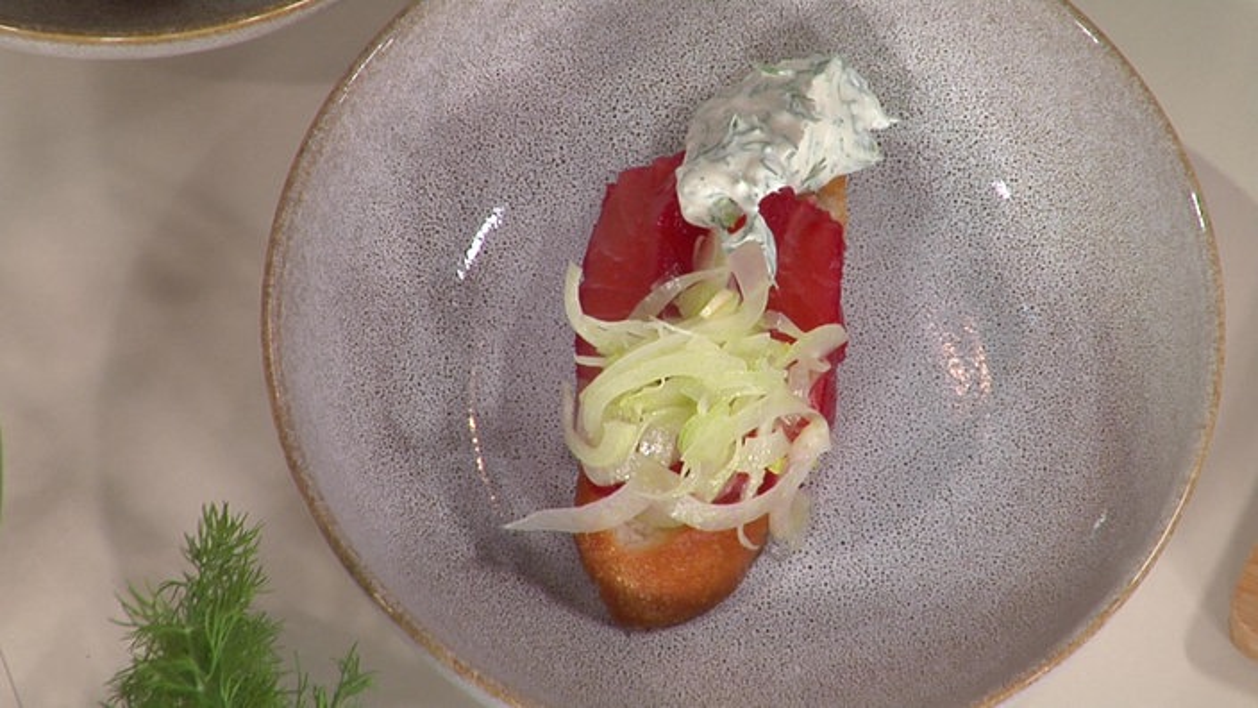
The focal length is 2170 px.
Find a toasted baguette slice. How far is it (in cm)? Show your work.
Location: (676, 553)
Edge pixels: (633, 624), (844, 177)
Size in pixels = √((844 − 633)² + (624 − 177)²) = 494 px
True size ≈ 12.3 cm
Distance = focal length × true size / size in pixels = 2170 × 12.3 / 494 = 54.0 cm
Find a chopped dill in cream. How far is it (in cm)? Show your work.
Location: (776, 143)
Edge pixels: (681, 208), (863, 81)
Size in pixels = √((863 − 681)² + (208 − 81)²) = 222 px
True size ≈ 5.6 cm
Distance = focal length × true size / size in pixels = 2170 × 5.6 / 222 = 54.7 cm
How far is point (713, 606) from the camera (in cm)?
54.8
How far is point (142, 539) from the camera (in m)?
0.551
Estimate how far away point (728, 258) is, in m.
0.546
